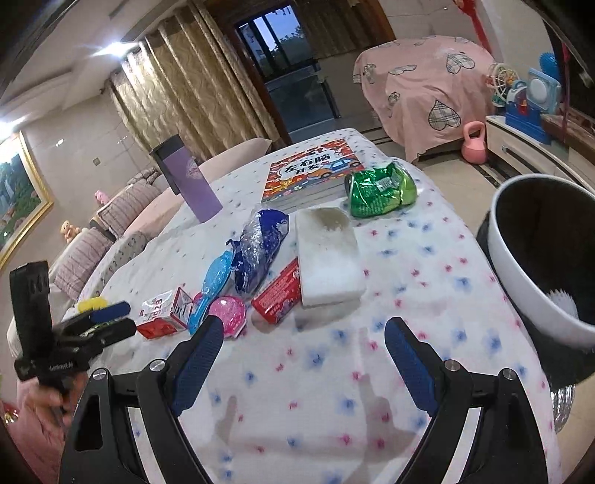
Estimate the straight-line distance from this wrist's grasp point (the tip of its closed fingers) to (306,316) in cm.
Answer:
6.8

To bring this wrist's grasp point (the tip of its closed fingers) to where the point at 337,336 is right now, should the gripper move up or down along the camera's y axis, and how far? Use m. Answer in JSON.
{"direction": "down", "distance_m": 0.026}

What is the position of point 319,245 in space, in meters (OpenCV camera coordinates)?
(0.014, -0.008, 0.182)

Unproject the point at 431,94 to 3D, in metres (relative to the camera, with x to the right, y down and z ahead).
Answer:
(0.713, -0.891, 0.881)

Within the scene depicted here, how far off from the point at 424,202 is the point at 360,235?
0.089m

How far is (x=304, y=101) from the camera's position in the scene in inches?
115.33

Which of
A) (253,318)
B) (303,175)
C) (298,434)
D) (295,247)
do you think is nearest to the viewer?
(298,434)

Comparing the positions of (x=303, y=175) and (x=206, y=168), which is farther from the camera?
(x=206, y=168)

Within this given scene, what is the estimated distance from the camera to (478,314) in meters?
0.126

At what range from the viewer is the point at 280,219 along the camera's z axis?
10.90 inches

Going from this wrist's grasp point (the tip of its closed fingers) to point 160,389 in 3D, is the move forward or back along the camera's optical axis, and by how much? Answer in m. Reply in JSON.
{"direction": "back", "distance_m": 0.074}

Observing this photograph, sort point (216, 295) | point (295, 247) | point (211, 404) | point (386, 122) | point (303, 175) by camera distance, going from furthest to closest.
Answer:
point (386, 122) > point (303, 175) > point (295, 247) > point (216, 295) > point (211, 404)

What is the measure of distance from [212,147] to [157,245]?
2.066 metres

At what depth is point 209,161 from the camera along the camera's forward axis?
1.884 meters

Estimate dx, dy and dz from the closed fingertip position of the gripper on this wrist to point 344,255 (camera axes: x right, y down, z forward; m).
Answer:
(0.032, -0.037, 0.049)

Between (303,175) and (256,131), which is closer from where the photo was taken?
(303,175)

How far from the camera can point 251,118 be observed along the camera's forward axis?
1.861 metres

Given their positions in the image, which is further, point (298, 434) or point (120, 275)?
point (120, 275)

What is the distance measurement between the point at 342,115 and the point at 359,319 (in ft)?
11.730

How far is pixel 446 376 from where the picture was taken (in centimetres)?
6.1

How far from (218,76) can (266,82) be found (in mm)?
1585

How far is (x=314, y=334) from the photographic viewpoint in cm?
18.0

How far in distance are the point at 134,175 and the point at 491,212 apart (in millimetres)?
3346

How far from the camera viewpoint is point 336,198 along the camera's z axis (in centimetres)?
31.2

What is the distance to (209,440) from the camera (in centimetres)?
13.2

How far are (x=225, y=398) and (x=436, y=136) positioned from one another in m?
1.439

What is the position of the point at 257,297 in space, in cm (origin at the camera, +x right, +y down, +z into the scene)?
(-4.0, 3.8, 20.2)
